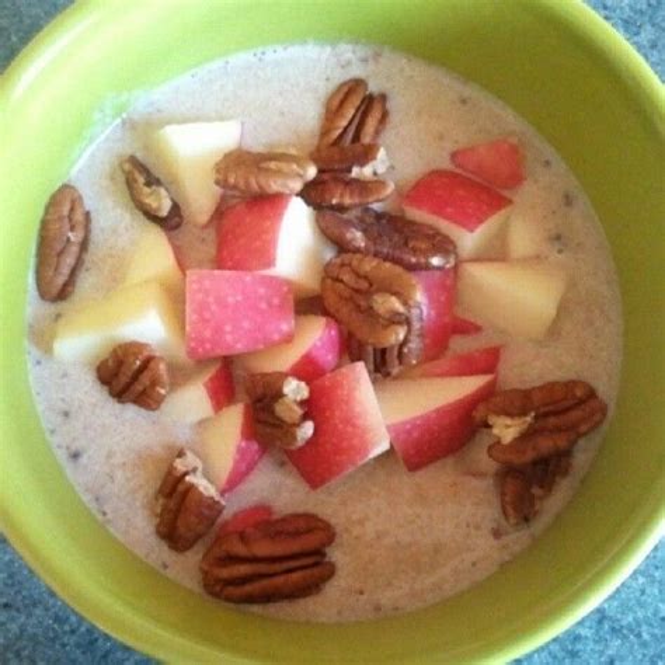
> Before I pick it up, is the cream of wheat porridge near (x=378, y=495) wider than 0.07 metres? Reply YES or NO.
YES
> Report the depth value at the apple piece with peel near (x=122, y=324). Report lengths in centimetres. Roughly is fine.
45 centimetres
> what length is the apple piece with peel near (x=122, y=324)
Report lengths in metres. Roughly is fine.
0.03 metres
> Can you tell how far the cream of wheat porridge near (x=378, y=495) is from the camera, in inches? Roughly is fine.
18 inches
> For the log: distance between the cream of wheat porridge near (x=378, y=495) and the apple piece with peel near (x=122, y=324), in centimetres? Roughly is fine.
7 centimetres
